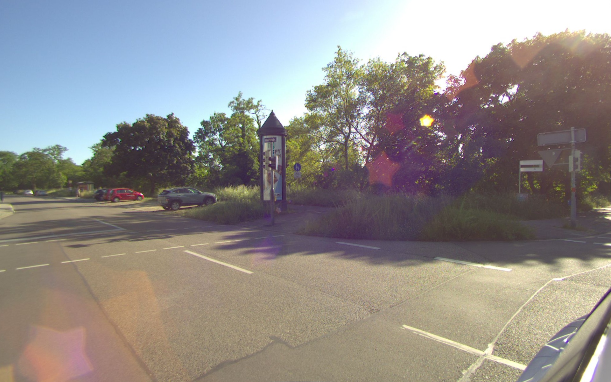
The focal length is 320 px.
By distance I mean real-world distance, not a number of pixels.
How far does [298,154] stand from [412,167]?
11.0 m

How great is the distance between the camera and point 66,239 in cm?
954

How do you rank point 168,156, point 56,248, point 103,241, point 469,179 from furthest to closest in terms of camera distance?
point 168,156, point 469,179, point 103,241, point 56,248

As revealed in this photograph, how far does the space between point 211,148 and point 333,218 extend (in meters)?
41.3

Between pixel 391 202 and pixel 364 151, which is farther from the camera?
pixel 364 151

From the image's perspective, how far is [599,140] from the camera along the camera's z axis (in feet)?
62.9

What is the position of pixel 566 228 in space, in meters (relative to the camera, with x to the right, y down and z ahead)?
(9.89, 1.46, 11.80)

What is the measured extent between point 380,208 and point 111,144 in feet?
148

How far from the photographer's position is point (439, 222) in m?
9.91

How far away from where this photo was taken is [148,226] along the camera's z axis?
1265 centimetres

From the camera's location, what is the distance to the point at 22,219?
53.7ft

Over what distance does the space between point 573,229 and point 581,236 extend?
1780 millimetres

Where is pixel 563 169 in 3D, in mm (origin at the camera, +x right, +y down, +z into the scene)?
(21768, -1414, 26212)

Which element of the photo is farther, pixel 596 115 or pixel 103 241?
pixel 596 115

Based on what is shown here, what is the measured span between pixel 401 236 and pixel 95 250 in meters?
8.39

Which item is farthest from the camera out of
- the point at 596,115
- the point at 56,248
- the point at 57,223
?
the point at 596,115

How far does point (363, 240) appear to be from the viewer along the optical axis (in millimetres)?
9389

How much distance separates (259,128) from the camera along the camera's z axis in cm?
1731

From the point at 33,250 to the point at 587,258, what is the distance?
1299 cm

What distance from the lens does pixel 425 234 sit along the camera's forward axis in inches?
380

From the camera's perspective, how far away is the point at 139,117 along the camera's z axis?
4581 cm

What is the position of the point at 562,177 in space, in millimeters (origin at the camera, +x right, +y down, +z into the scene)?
(22623, -852, 27364)

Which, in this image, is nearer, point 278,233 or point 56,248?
point 56,248
